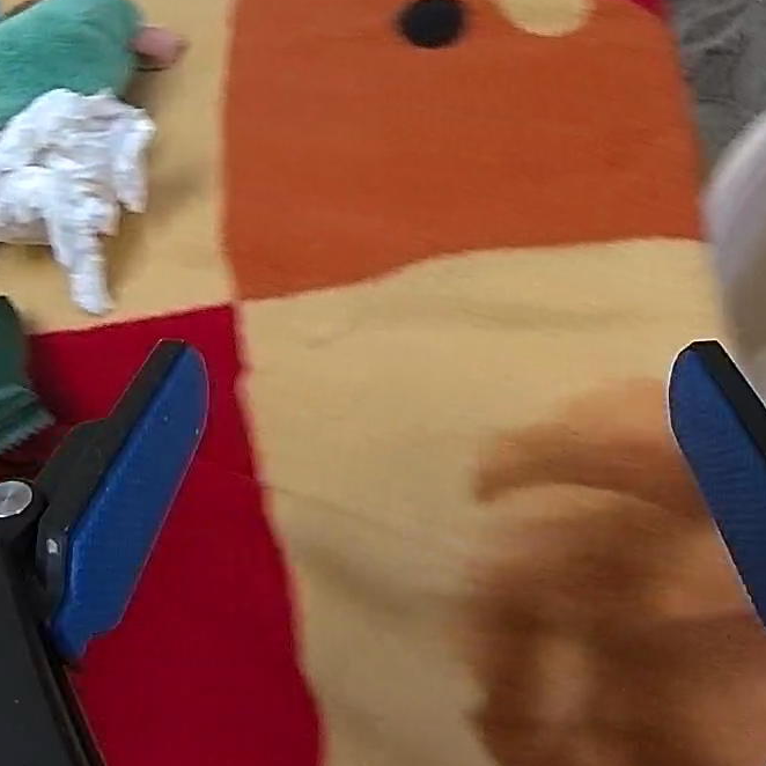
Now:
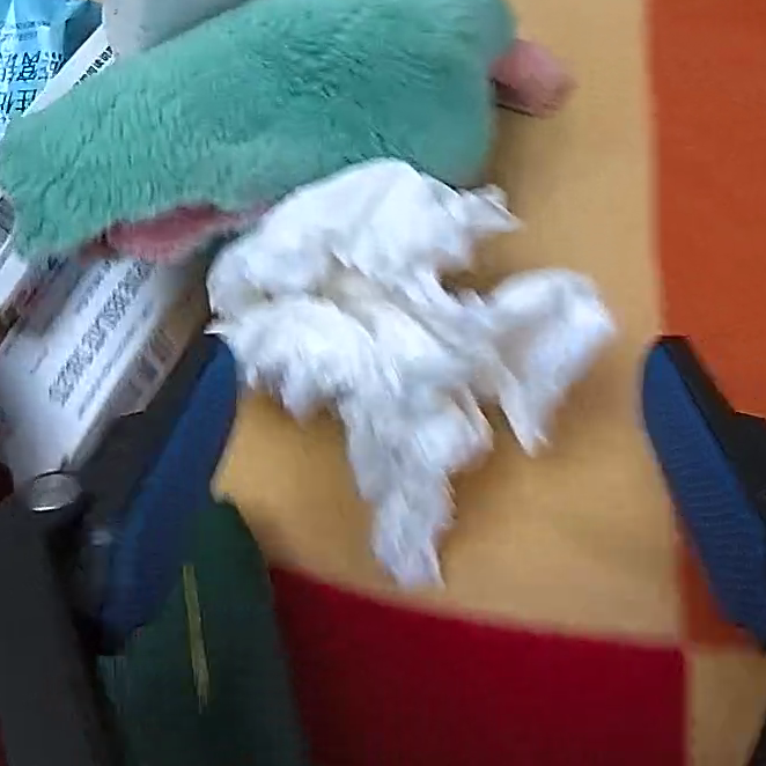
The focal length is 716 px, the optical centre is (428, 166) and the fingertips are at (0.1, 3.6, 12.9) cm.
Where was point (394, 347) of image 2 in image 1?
[59, 173]
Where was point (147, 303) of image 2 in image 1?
out of view
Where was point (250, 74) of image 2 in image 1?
out of view
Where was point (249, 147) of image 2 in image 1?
out of view
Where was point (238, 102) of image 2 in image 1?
out of view
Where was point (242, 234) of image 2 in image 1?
out of view
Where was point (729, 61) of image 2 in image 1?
[281, 0]
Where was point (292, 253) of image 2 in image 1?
[14, 148]
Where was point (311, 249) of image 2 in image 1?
[23, 143]
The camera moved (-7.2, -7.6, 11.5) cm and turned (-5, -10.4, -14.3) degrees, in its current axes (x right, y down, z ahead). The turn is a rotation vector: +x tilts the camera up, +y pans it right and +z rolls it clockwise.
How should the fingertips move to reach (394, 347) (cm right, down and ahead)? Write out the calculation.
Same point in image 1: (59, 173)
Lens distortion: noticeable, but triangulation still works here
Corrected for the turn = (59, 173) rotated by (5, 10.4, 14.3) degrees = (224, 42)
Disparity in y = 42 - 347 = -305 px
Pixels from centre = 42 - 166 = -124 px
Depth = (focal length · move down - pixels from centre · move ahead) / disparity = (716 · (-7.6) - (-124) · 11.5) / (-305) = (-5441.6 - (-1426)) / (-305) = -4015.6 / (-305) = 13.2 cm
Right of the camera = (x - centre x) · depth / focal length = (394 - 428) · 13.2 / 716 = -0.6 cm
Down from the camera = (y - centre y) · depth / focal length = (347 - 166) · 13.2 / 716 = 3.3 cm
Offset = (right, down, depth) - fingertips = (-0.6, 3.3, 13.2) - (0.1, 3.6, 12.9) = (-0.7, -0.3, 0.3) cm
Between the fingers? yes
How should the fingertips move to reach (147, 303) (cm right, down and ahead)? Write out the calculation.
Same point in image 1: out of view, so can't triangulate
Estimated depth ≈ 16.3 cm
Right of the camera ≈ -6.8 cm
Down from the camera ≈ 3.4 cm
Offset = (right, down, depth) - fingertips = (-6.8, 3.4, 16.3) - (0.1, 3.6, 12.9) = (-6.9, -0.2, 3.4) cm
Between the fingers? no
